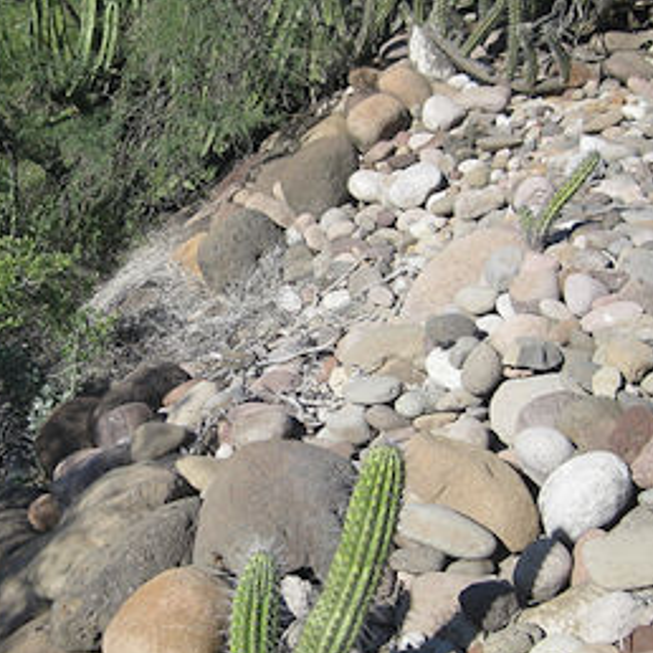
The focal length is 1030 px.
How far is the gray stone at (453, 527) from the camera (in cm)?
353.0
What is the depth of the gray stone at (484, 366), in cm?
419.1
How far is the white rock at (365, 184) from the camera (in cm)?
628.9
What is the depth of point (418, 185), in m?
5.949
